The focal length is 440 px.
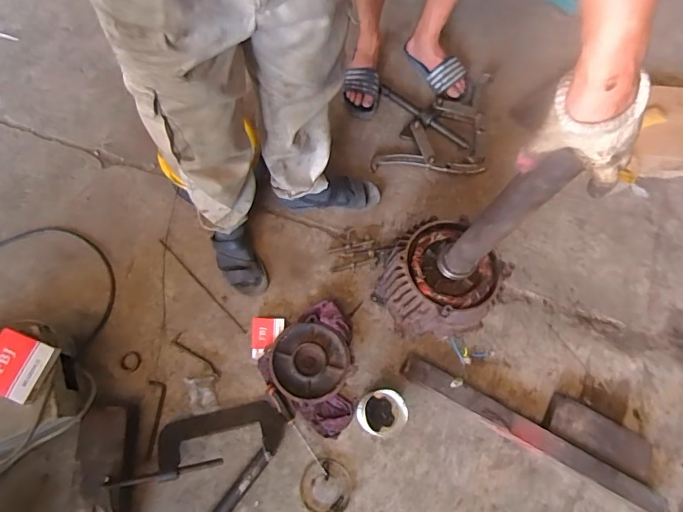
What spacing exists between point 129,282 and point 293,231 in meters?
0.445

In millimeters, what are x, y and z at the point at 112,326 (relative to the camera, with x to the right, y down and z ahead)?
(-566, 175, 1027)

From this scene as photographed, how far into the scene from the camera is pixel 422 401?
107.3cm

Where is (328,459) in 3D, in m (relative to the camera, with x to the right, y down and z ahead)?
(-0.033, 0.466, 1.003)

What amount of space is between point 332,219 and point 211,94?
0.639 m

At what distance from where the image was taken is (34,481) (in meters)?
0.921

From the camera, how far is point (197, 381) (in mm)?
1002

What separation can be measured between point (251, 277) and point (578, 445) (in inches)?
33.18

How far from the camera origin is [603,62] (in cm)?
39.5

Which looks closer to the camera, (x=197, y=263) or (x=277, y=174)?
(x=277, y=174)

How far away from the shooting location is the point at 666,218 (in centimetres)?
131.4

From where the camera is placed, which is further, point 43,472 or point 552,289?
point 552,289

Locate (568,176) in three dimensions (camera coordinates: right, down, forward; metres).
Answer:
(0.248, -0.088, 0.511)

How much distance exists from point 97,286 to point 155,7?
802 millimetres

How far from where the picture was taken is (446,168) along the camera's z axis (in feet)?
4.065

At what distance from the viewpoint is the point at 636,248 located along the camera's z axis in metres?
1.293

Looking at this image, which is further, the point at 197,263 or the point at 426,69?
the point at 426,69

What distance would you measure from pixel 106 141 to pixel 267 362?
2.508ft

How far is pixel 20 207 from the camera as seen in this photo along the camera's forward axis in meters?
1.102

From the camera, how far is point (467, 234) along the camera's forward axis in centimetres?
72.0

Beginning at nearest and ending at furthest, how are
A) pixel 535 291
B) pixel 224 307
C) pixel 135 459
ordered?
pixel 135 459
pixel 224 307
pixel 535 291

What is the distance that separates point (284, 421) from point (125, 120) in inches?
36.77

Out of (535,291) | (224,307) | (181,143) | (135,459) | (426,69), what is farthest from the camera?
(426,69)
